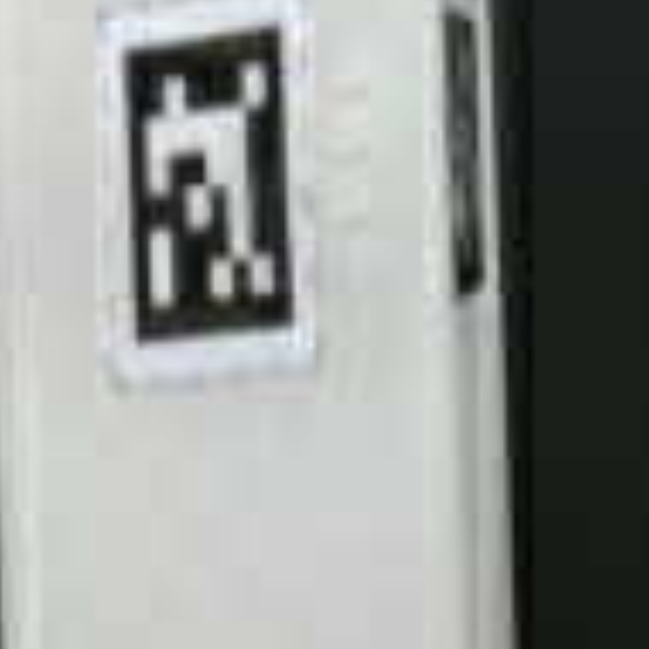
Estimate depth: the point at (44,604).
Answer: 13.6 centimeters
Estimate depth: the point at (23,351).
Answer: 13.5 centimeters
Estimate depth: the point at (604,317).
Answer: 14.1 centimeters
